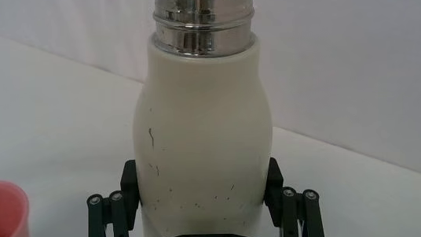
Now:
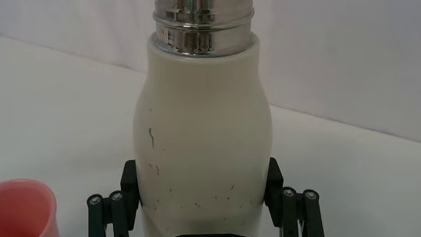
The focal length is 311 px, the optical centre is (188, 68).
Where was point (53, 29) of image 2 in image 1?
[33, 27]
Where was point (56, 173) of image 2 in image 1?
[29, 174]
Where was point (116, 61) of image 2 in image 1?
[96, 63]
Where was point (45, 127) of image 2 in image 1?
[20, 126]
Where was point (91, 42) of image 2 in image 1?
[71, 43]
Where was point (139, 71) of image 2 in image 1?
[118, 74]
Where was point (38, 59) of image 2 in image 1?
[16, 56]
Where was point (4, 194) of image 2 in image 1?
out of view
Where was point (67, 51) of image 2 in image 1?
[46, 49]
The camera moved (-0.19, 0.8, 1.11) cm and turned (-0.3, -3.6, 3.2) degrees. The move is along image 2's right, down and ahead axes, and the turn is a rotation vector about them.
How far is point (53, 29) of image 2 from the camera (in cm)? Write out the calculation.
In image 1: (33, 27)
Lens distortion: small
With the camera's turn undone = (33, 27) rotated by (0.3, 3.6, -3.2) degrees = (55, 34)
Parallax in y = 34 - 29 = 5 px, too small to triangulate
Depth ≈ 59.1 cm
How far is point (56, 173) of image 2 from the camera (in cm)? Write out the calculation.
In image 1: (29, 174)
Lens distortion: small
With the camera's turn undone = (29, 174) rotated by (0.3, 3.6, -3.2) degrees = (59, 177)
Parallax in y = 177 - 173 = 4 px, too small to triangulate
Depth ≈ 33.5 cm
